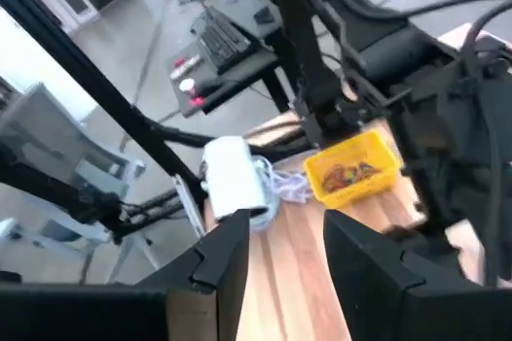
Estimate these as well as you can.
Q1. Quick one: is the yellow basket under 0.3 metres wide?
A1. Yep.

